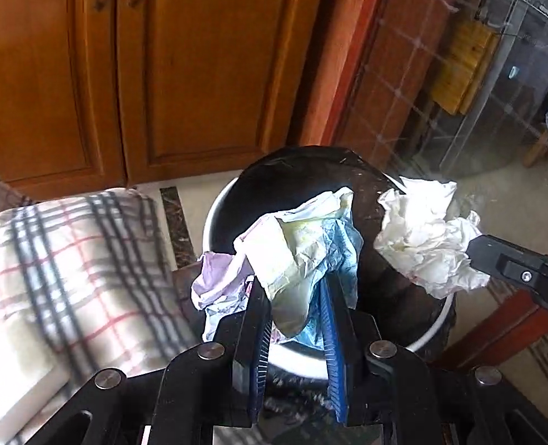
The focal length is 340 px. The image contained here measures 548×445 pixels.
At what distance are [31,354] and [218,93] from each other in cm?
72.1

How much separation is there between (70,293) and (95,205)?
0.09m

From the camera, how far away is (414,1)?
0.58m

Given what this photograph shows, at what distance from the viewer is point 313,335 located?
0.12 meters

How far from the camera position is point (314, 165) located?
310 mm

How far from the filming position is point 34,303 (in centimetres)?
19.8

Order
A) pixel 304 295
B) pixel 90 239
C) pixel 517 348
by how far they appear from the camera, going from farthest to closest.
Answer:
pixel 517 348, pixel 90 239, pixel 304 295

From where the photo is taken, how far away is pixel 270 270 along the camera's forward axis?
114 millimetres

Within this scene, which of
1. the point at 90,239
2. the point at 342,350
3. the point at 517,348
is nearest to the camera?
the point at 342,350

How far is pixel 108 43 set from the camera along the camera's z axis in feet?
1.84

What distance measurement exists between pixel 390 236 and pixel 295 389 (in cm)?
12.2

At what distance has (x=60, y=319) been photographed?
19.8 centimetres

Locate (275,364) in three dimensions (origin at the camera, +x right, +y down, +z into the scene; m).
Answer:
(0.000, 0.091, 0.206)

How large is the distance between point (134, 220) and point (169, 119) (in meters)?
0.54

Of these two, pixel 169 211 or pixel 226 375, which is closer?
pixel 226 375

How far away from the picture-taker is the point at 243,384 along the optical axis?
0.08 metres

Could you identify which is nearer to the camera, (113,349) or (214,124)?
(113,349)

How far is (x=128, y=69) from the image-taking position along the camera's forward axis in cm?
62.6

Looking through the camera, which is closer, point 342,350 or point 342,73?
point 342,350

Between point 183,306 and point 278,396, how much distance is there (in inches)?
4.41

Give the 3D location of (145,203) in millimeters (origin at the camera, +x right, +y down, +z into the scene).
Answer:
(-130, -18, 331)

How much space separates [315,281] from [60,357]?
0.18 m

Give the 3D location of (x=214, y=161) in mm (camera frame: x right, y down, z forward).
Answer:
(-166, -167, 927)
